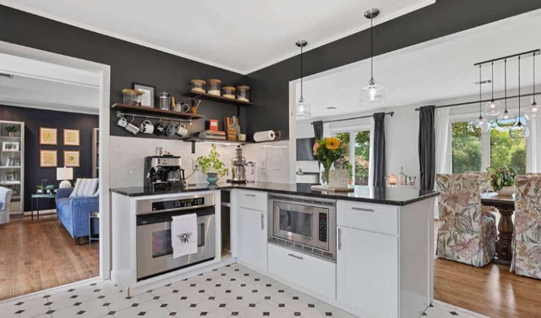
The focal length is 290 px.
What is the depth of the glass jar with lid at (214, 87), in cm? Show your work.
Edge pixels: (214, 78), (214, 95)
Physical size ≈ 21.7 cm
Size in the image = 95 − 78 = 17 px
Distance from the camera = focal length × physical size / size in the image = 290 × 21.7 / 17 = 370.2 cm
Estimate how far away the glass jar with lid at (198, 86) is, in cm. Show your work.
Edge pixels: (190, 85), (206, 85)
Physical size ≈ 19.4 cm
Size in the image = 206 − 190 = 16 px
Distance from the camera = focal length × physical size / size in the image = 290 × 19.4 / 16 = 351.6 cm
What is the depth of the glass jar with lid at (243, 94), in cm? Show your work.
Edge pixels: (243, 85), (243, 101)
Physical size ≈ 22.7 cm
Size in the image = 101 − 85 = 16 px
Distance from the camera = focal length × physical size / size in the image = 290 × 22.7 / 16 = 411.4 cm
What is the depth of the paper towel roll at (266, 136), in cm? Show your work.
Edge pixels: (253, 137), (276, 135)
Physical size ≈ 30.0 cm
Size in the image = √((276 − 253)² + (137 − 135)²) = 23 px
Distance from the camera = focal length × physical size / size in the image = 290 × 30.0 / 23 = 378.3 cm
